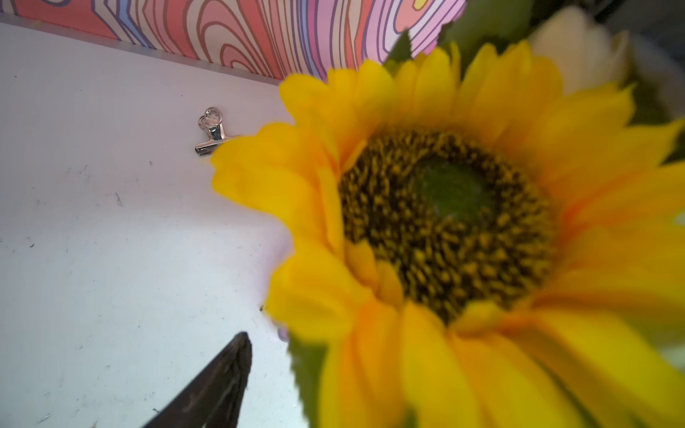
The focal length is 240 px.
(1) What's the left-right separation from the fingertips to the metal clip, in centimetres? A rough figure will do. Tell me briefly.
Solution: Probably 18 cm left.
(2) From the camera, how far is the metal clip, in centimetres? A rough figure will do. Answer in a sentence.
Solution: It's roughly 33 cm from the lens.
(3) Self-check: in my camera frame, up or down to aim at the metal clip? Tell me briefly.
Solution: Direction: up.
